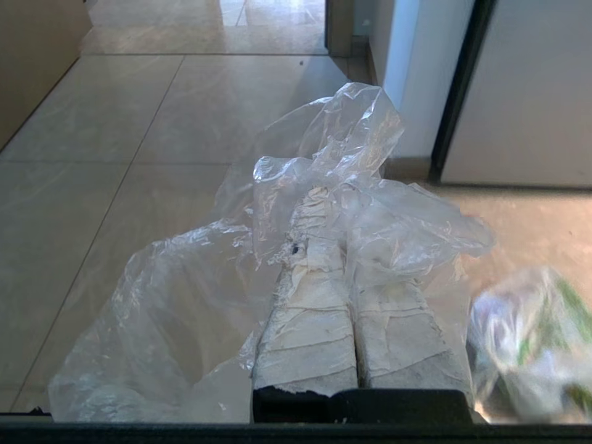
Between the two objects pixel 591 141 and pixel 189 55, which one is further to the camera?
pixel 189 55

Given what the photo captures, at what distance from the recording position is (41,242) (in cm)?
93.6

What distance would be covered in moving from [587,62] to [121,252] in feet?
3.406

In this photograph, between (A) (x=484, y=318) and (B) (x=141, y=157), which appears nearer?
(A) (x=484, y=318)

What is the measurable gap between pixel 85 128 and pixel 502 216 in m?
1.205

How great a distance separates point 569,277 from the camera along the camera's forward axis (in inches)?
32.59

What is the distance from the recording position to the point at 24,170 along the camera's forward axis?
1.106 metres

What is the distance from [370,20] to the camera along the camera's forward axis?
1.377 m

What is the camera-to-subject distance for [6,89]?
3.852 feet

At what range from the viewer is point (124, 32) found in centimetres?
164.8

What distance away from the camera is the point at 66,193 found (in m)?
1.043

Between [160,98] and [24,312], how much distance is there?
2.580ft

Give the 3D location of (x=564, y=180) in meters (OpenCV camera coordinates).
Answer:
(0.664, -0.101, 0.964)

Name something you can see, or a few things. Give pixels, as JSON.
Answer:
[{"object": "trash bag", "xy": [178, 308]}]

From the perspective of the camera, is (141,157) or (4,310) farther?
(141,157)

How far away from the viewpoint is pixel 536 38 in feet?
2.334

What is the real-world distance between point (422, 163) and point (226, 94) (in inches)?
27.38

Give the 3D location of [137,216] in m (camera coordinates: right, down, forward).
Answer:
(-0.389, -0.014, 0.983)
